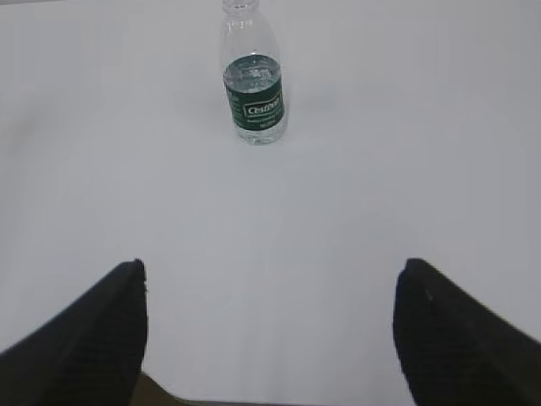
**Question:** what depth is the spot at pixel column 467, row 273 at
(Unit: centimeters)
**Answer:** Around 41.5 cm.

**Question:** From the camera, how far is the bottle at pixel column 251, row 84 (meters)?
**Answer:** The bottle at pixel column 251, row 84 sits about 0.455 m away.

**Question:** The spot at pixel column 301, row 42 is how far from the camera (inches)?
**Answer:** 24.5 in or so.

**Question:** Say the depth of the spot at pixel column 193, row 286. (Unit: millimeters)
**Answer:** It's roughly 432 mm from the lens.

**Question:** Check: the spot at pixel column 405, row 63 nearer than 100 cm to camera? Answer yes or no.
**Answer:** yes

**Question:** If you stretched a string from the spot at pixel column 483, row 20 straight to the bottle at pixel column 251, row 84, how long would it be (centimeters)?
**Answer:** It's about 35.7 cm.

